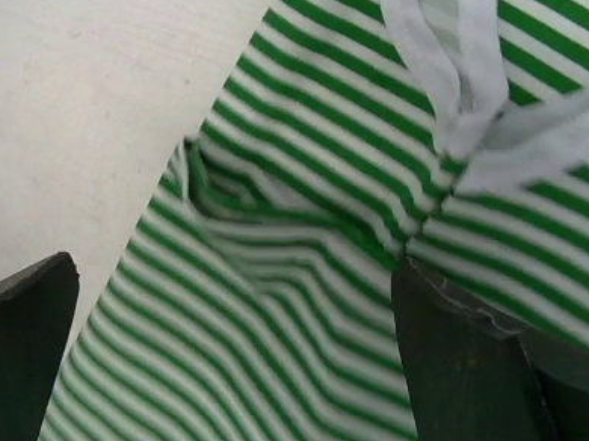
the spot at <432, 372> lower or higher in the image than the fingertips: lower
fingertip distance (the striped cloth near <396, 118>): 94 mm
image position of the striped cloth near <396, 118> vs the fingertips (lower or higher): higher
